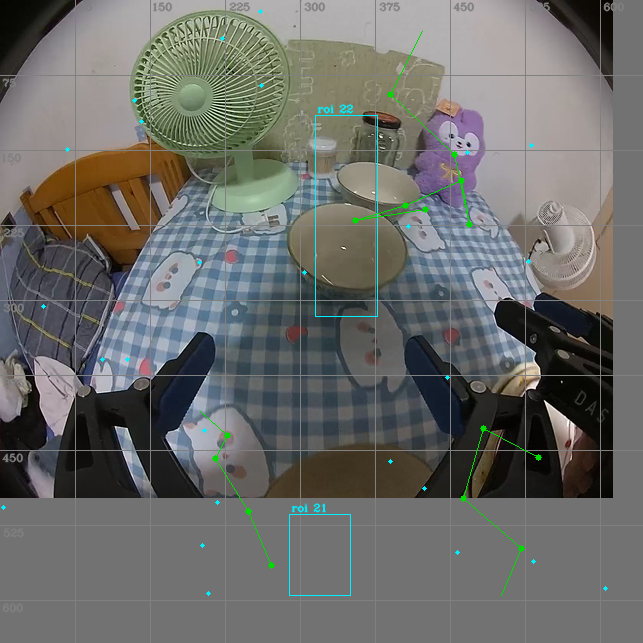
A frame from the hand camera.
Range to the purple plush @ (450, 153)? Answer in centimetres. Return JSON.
{"result_cm": 35.5}
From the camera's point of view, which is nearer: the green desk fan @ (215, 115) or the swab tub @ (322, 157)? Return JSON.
{"result": "green desk fan"}
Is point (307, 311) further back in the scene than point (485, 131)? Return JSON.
{"result": false}
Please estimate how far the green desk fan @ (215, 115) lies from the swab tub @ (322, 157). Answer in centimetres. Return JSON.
{"result_cm": 23.5}
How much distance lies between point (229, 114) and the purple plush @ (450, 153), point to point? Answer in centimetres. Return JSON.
{"result_cm": 39.1}
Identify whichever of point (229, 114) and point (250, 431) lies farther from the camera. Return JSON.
{"result": "point (229, 114)"}
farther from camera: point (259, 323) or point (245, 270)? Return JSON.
{"result": "point (245, 270)"}
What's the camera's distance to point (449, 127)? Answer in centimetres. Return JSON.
{"result_cm": 34.2}
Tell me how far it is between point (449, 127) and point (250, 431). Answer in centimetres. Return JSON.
{"result_cm": 56.6}
